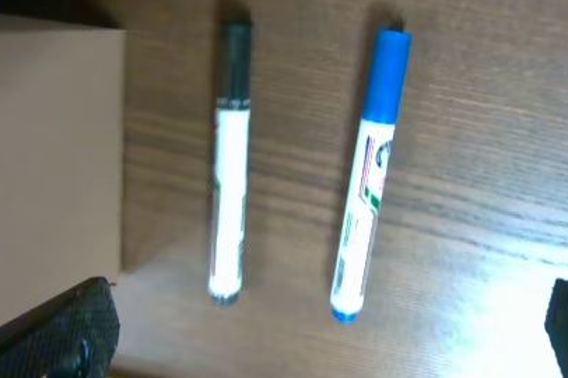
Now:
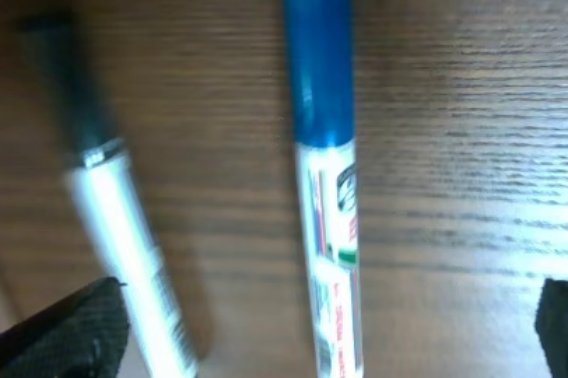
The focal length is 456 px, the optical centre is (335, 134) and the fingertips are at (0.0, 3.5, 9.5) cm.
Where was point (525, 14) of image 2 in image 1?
[503, 73]
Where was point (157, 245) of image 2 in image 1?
[247, 178]
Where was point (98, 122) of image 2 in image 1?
[245, 87]
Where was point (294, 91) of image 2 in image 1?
[367, 88]
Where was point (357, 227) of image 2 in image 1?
[383, 186]
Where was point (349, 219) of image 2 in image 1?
[381, 175]
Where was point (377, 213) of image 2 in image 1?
[396, 183]
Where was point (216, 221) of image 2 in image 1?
[290, 170]
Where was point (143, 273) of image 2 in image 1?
[236, 191]
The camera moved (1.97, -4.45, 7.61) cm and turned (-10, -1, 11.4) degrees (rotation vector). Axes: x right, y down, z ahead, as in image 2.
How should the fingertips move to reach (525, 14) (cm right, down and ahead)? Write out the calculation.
Match in image 1: (503, 73)
Lens distortion: small
Corrected for the turn = (503, 73) rotated by (10, 1, -11.4) degrees = (496, -46)
Parallax in y = -46 − 14 = -60 px
Pixels from centre = -46 − 134 = -180 px
Depth = (focal length × move down − pixels from centre × move ahead) / parallax = (456 × (-4.45) − (-180) × 7.61) / (-60) = (-2029.2 − (-1369.8)) / (-60) = -659.4 / (-60) = 11.0 cm
Right of the camera = (x − centre x) × depth / focal length = (525 − 335) × 11.0 / 456 = 4.6 cm
Down from the camera = (y − centre y) × depth / focal length = (14 − 134) × 11.0 / 456 = -2.9 cm
From the fingertips = (right, down, depth) − fingertips = (4.6, -2.9, 11.0) − (0.0, 3.5, 9.5) = (4.6, -6.4, 1.5) cm
Between the fingers? no
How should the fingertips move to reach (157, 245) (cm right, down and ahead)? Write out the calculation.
Match in image 1: (247, 178)
Lens distortion: small
Corrected for the turn = (247, 178) rotated by (10, 1, -11.4) degrees = (258, 114)
Parallax in y = 114 − 245 = -131 px
Pixels from centre = 114 − 134 = -20 px
Depth = (focal length × move down − pixels from centre × move ahead) / parallax = (456 × (-4.45) − (-20) × 7.61) / (-131) = (-2029.2 − (-152.2)) / (-131) = -1877 / (-131) = 14.3 cm
Right of the camera = (x − centre x) × depth / focal length = (157 − 335) × 14.3 / 456 = -5.6 cm
Down from the camera = (y − centre y) × depth / focal length = (245 − 134) × 14.3 / 456 = 3.5 cm
From the fingertips = (right, down, depth) − fingertips = (-5.6, 3.5, 14.3) − (0.0, 3.5, 9.5) = (-5.6, 0.0, 4.8) cm
Between the fingers? no
